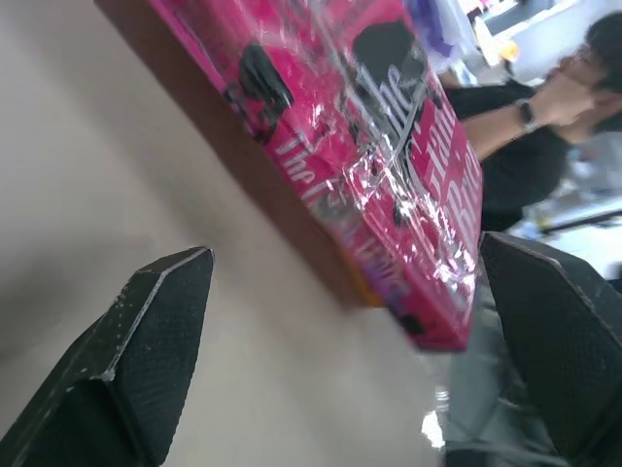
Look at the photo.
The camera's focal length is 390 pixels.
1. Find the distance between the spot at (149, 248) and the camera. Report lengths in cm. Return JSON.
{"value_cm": 11.4}
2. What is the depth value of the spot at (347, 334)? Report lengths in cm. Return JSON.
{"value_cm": 18.8}
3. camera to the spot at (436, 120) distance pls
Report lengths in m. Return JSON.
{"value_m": 0.231}
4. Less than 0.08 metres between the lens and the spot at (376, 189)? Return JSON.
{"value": false}
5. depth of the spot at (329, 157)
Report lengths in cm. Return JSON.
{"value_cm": 13.8}
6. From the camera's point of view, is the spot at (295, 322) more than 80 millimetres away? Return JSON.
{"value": true}
